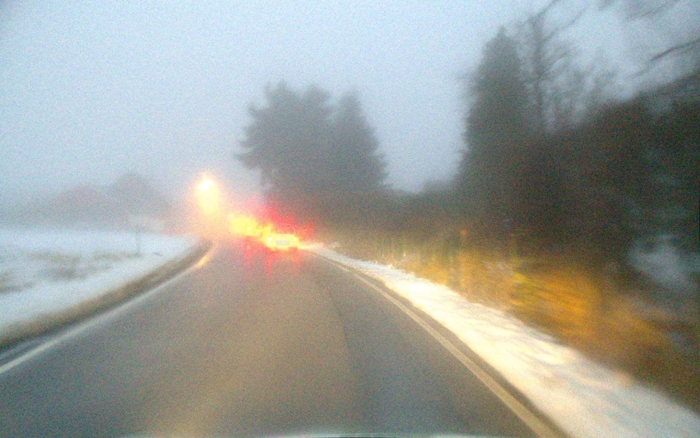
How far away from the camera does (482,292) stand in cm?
1103

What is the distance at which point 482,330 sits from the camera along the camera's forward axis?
781cm

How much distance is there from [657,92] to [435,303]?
18.4 feet

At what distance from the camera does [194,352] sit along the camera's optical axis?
6.83 metres

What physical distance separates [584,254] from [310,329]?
3.71 metres

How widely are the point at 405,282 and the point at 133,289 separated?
242 inches

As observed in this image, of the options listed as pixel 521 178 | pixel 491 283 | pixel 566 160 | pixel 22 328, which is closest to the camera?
pixel 566 160

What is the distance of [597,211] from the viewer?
6305 millimetres

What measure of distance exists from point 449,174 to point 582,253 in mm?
6850

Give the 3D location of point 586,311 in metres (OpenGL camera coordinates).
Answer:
(2.63, -1.04, -6.72)

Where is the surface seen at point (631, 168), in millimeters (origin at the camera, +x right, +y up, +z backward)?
(2649, 426, -5652)

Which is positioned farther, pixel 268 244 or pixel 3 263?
pixel 268 244

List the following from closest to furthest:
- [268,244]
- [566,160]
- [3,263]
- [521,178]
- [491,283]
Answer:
[566,160] < [521,178] < [491,283] < [3,263] < [268,244]

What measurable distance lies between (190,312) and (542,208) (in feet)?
19.0

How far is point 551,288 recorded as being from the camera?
312 inches

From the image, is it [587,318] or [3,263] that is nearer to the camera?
[587,318]

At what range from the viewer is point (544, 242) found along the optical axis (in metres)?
8.10

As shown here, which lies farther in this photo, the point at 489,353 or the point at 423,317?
the point at 423,317

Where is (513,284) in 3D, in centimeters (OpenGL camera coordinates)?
(264, -110, -984)

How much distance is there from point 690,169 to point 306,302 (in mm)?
7184

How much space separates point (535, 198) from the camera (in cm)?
860

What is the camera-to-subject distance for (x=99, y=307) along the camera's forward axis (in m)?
10.5

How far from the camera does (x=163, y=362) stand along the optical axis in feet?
20.6
